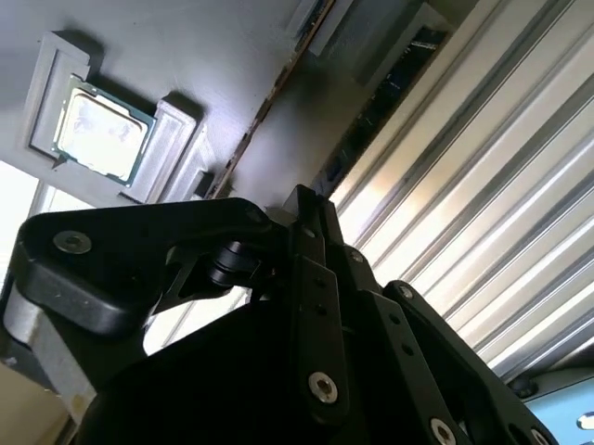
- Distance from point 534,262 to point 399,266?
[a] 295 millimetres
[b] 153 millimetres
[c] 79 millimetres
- [c] 79 millimetres
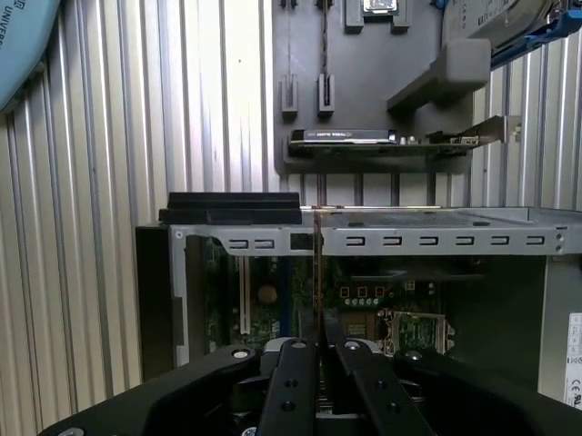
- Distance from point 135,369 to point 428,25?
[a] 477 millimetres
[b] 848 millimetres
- [a] 477 millimetres
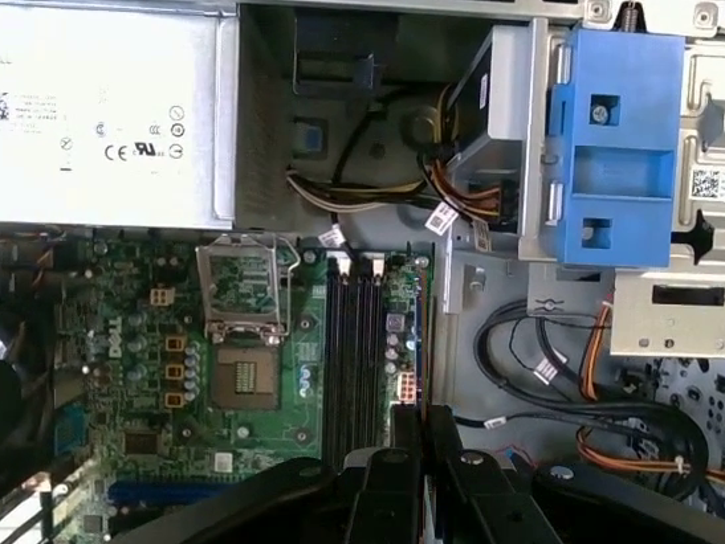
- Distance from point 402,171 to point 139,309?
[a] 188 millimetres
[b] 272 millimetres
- [a] 188 millimetres
